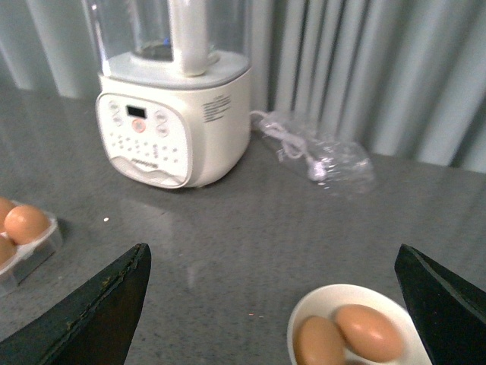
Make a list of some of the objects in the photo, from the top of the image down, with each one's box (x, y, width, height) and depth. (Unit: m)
1. white power cord: [250, 110, 77, 72]; 0.625 m
2. clear plastic bag: [252, 112, 124, 81]; 0.606 m
3. brown egg: [0, 196, 15, 37]; 0.385 m
4. brown egg: [5, 205, 45, 40]; 0.364 m
5. clear plastic egg tray: [0, 211, 63, 86]; 0.369 m
6. brown egg: [0, 235, 16, 33]; 0.347 m
7. brown egg: [335, 304, 69, 59]; 0.283 m
8. brown egg: [294, 316, 52, 49]; 0.271 m

